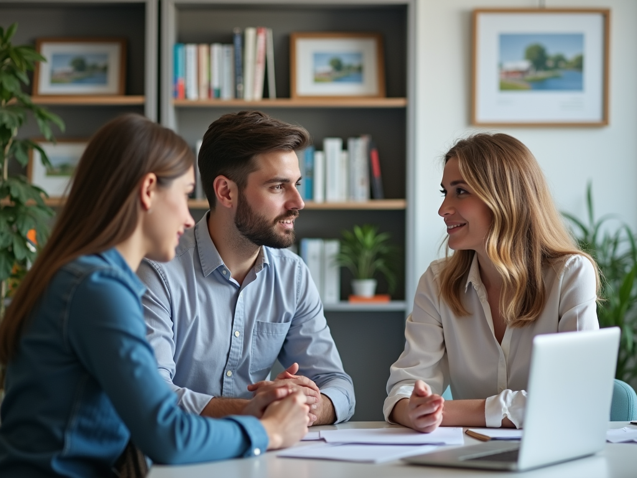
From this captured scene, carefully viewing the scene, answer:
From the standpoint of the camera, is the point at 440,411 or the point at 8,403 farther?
the point at 440,411

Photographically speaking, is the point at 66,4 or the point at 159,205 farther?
the point at 66,4

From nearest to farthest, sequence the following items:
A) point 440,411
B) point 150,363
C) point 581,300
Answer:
point 150,363, point 440,411, point 581,300

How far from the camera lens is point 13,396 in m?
1.12

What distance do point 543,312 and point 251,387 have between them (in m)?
0.77

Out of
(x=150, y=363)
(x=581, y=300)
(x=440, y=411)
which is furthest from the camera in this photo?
(x=581, y=300)

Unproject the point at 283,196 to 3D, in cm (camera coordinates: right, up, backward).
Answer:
(-10, 12, -198)

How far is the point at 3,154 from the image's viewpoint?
9.09 ft

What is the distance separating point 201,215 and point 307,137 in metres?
1.46

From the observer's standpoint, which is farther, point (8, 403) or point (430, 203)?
point (430, 203)

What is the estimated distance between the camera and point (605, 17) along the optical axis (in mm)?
3359

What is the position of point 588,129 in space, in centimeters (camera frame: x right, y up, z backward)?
(137, 55, -343)

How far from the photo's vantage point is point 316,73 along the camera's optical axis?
10.8 feet

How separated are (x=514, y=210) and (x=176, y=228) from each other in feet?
3.16

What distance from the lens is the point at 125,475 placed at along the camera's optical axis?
1.14 meters

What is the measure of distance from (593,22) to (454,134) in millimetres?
882

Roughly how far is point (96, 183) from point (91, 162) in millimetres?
41

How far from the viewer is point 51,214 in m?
2.79

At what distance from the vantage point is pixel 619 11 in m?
3.40

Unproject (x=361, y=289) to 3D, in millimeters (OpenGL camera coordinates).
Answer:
(202, -238, -3219)

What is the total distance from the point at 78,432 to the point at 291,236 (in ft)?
3.31

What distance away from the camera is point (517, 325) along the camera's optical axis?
1.76 meters

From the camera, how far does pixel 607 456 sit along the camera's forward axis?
4.06 feet
